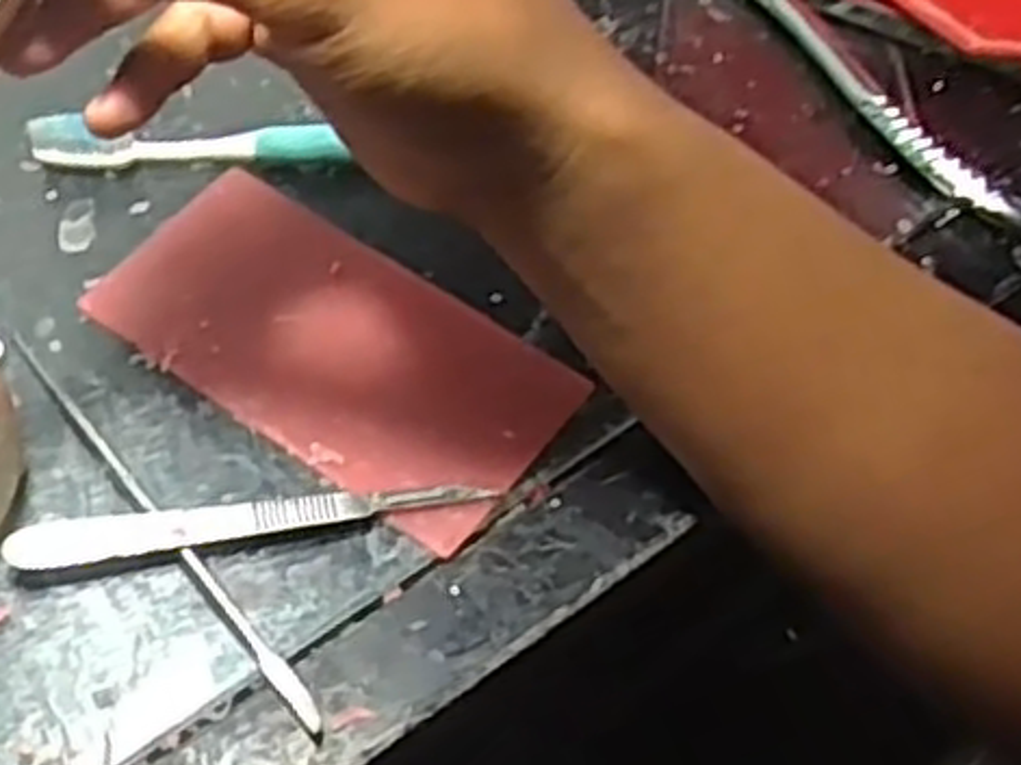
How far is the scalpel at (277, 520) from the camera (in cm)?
38.7
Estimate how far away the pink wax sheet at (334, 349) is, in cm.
42.8
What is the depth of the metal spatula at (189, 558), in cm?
38.9
